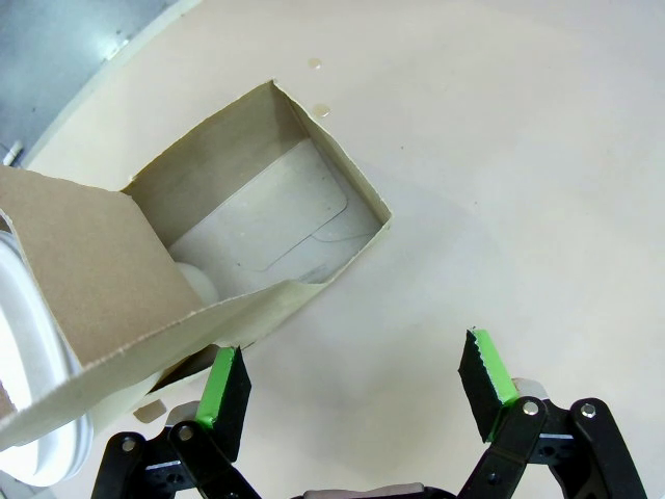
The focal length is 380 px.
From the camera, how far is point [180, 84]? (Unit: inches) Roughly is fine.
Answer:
Approximately 10 inches.
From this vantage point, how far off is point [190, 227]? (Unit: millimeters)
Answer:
Approximately 250 millimeters.
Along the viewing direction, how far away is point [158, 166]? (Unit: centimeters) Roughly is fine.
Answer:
Approximately 17 centimeters.
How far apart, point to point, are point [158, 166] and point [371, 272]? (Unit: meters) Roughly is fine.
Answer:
Approximately 0.14 meters.
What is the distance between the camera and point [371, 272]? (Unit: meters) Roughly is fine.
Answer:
Approximately 0.24 meters.
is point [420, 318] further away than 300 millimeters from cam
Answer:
No.
